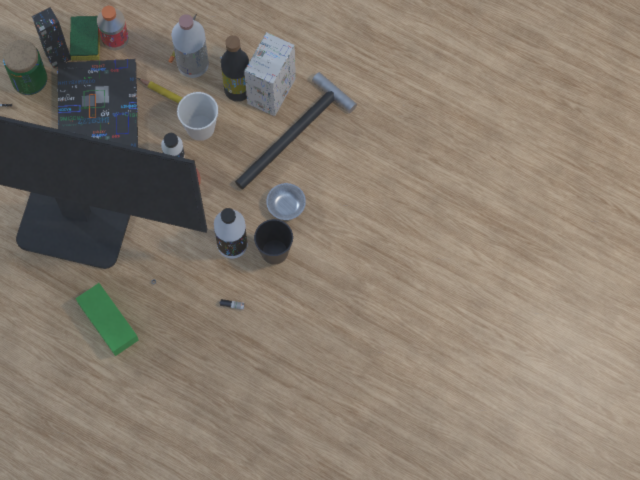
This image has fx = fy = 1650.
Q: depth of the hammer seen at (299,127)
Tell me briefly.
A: Somewhere near 3.55 m.
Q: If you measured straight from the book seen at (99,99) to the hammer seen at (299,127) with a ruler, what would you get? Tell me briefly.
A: They're about 0.44 m apart.
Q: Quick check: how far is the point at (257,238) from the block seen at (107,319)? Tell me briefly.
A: Best guess: 0.35 m.
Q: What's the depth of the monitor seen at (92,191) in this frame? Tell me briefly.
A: About 3.26 m.
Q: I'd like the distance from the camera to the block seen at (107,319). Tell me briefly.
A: Maybe 3.39 m.
